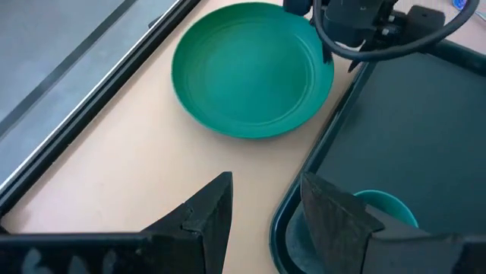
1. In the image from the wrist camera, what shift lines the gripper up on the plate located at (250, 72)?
0.1 cm to the left, 1.7 cm up.
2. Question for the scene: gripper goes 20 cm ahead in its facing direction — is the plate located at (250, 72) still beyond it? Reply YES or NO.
YES.
